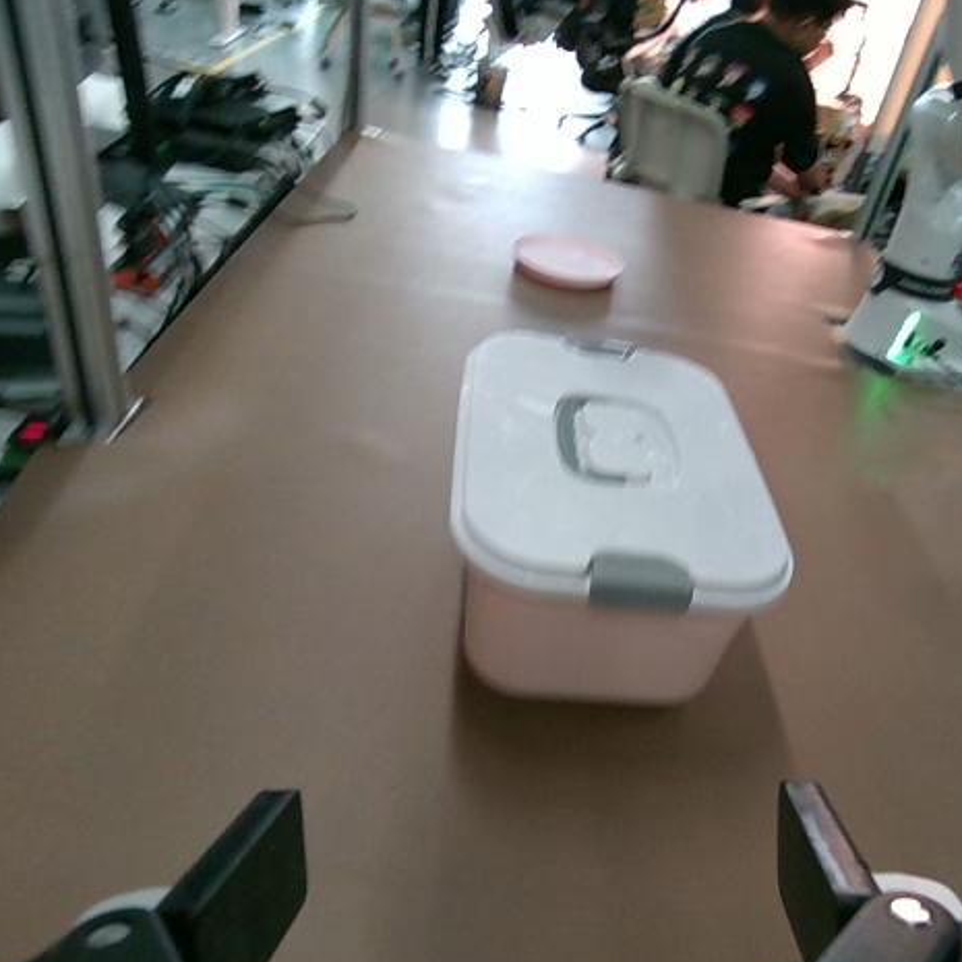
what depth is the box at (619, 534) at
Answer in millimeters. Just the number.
519

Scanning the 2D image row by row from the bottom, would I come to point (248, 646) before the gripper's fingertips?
no

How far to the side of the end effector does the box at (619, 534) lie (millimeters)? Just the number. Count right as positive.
25

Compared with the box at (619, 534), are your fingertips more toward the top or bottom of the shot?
bottom

